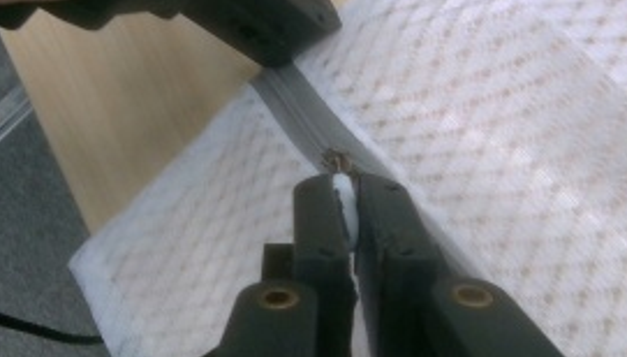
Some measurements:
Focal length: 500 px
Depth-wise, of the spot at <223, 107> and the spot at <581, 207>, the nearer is the spot at <581, 207>.
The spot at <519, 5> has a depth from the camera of 0.139 metres.
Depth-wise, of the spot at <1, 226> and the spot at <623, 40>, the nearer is the spot at <623, 40>.
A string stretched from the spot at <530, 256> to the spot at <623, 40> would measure 0.060 metres.
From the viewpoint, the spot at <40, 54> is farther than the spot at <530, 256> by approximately 0.075 metres.
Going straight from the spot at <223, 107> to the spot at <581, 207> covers 0.107 metres.
